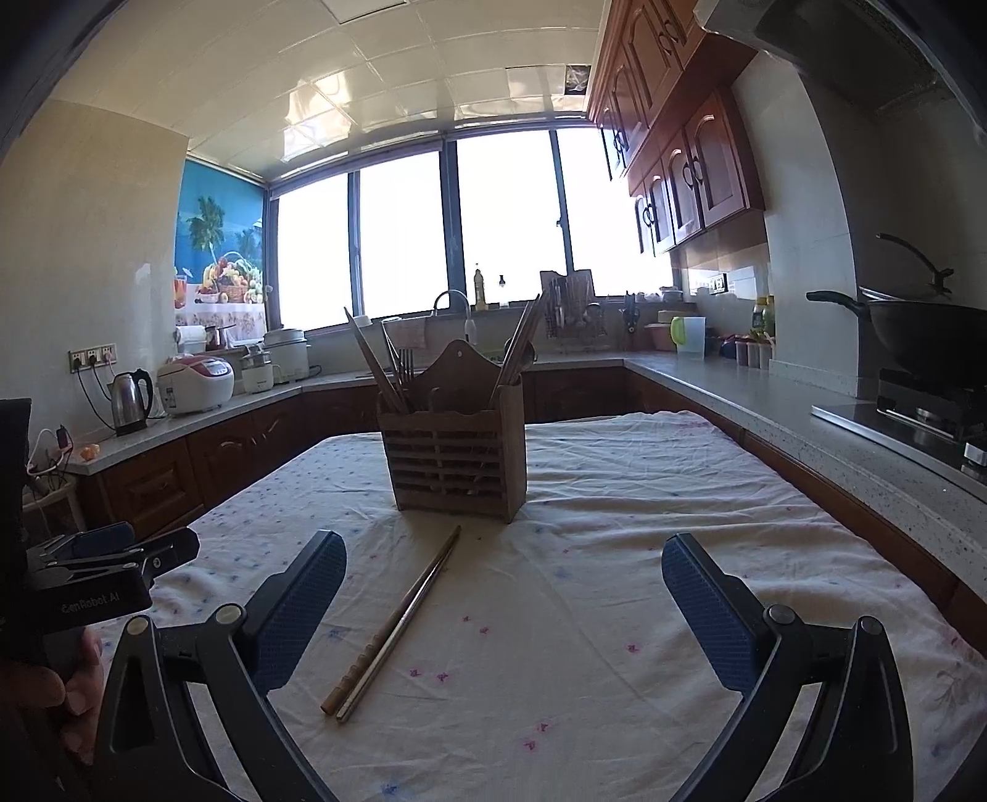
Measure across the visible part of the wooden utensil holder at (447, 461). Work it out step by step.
Real size ~ 15.6 cm
Edge pixels: (390, 473), (525, 449)
Apparent size = sqrt((525 - 390)**2 + (473 - 449)**2) = 137 px
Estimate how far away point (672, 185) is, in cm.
120.1
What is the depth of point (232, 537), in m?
0.355
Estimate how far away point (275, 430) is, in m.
1.407
